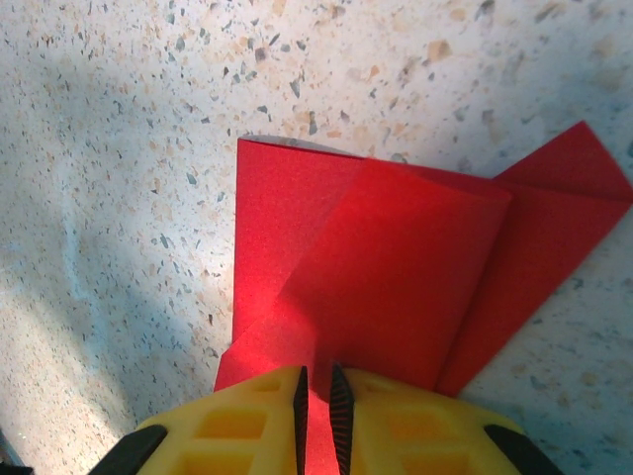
the spot at (434, 22) depth = 6.3 cm
estimated depth of the spot at (266, 241) = 9.5 cm
the spot at (434, 22)–the spot at (390, 267) distance = 4.3 cm
depth to the spot at (197, 137) = 10.4 cm
